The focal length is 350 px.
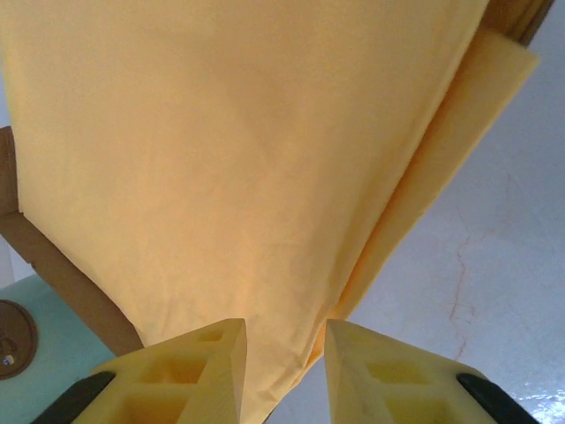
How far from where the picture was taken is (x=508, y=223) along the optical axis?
11.5cm

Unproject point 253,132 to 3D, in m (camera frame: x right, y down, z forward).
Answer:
(-0.009, -0.025, 0.110)

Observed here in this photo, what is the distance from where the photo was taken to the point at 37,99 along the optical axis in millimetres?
167

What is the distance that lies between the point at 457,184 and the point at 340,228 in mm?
47

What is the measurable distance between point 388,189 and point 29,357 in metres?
0.227

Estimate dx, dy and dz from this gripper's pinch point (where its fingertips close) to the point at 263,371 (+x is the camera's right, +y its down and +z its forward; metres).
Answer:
(-0.008, 0.029, 0.043)

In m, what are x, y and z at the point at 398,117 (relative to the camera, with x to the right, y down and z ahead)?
(0.031, -0.025, 0.090)

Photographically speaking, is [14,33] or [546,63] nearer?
[546,63]

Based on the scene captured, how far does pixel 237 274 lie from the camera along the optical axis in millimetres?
134

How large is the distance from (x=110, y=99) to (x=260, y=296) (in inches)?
3.93

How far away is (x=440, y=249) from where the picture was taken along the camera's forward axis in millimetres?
130

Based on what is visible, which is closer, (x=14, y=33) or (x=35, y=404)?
(x=14, y=33)

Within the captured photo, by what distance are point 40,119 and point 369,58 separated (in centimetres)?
16.8

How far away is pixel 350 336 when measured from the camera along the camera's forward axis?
0.080 m

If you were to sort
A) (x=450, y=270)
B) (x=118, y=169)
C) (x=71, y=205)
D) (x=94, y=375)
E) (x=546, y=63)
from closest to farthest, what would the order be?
1. (x=94, y=375)
2. (x=546, y=63)
3. (x=450, y=270)
4. (x=118, y=169)
5. (x=71, y=205)

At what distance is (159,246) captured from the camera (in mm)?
158

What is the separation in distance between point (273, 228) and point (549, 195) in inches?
3.44

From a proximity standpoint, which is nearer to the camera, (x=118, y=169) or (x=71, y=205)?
(x=118, y=169)

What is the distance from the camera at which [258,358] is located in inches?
5.42

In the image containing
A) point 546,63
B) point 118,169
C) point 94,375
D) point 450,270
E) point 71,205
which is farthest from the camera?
point 71,205

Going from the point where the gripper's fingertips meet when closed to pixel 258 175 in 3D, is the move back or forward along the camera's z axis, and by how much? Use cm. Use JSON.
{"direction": "forward", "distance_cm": 2.1}

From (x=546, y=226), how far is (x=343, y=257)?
0.066 meters

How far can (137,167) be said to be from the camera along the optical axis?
14.7 cm

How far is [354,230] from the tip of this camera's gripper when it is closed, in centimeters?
3.7

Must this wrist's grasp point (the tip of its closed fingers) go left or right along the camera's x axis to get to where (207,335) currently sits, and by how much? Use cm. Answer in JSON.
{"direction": "left", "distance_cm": 1.8}

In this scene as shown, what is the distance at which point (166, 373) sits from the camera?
73 mm

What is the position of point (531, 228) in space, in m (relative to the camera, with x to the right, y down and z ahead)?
(0.082, 0.005, 0.112)
